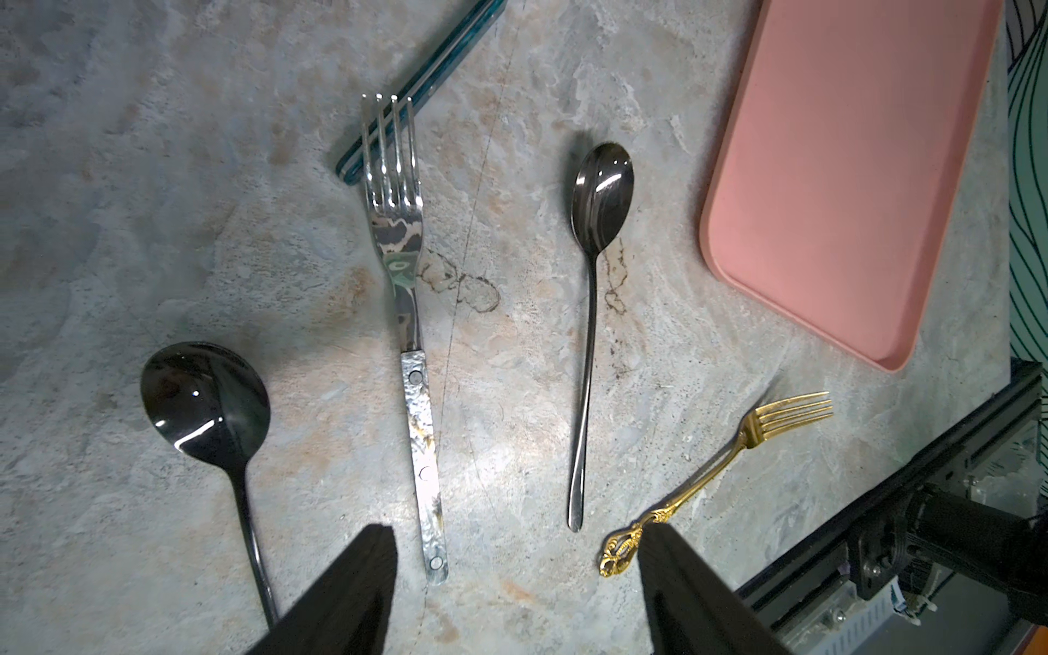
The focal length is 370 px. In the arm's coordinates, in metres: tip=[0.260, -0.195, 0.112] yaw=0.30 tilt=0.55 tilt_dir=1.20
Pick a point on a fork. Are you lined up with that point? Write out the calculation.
Fork: pixel (420, 443)
Where the gripper would land: (447, 423)
Gap right in the image ≈ -0.015 m
Gap up in the image ≈ -0.005 m
Image right, in the arm's axes = (cos(yaw), sin(yaw)) = (cos(0.30), sin(0.30)) = (0.955, 0.296)
Image up, in the arm's axes = (-sin(yaw), cos(yaw)) = (-0.296, 0.955)
Move = gap right * image right + gap up * image up = -0.015 * (0.955, 0.296) + (-0.005) * (-0.296, 0.955) = (-0.013, -0.009) m
Target = tip + move = (0.260, -0.195) + (-0.013, -0.009) = (0.247, -0.204) m
Distance to move = sqrt((-0.013)^2 + (-0.009)^2) = 0.016 m
Lined up (within 0.02 m)? 0.016 < 0.02, so yes
